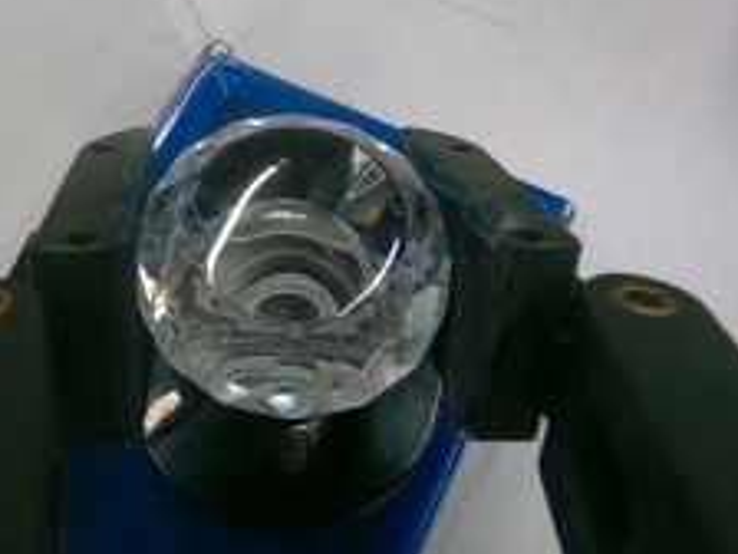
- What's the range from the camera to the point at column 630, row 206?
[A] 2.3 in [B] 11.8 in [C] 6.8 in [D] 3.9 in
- C
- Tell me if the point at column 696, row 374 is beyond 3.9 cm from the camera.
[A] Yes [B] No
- A
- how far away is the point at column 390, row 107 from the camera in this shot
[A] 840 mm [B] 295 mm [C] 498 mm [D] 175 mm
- D
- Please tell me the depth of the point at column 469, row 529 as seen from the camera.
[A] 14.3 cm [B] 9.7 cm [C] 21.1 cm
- A
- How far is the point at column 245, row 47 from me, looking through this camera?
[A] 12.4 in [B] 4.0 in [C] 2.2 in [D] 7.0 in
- D
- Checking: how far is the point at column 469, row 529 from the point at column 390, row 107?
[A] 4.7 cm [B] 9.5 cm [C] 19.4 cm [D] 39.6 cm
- B
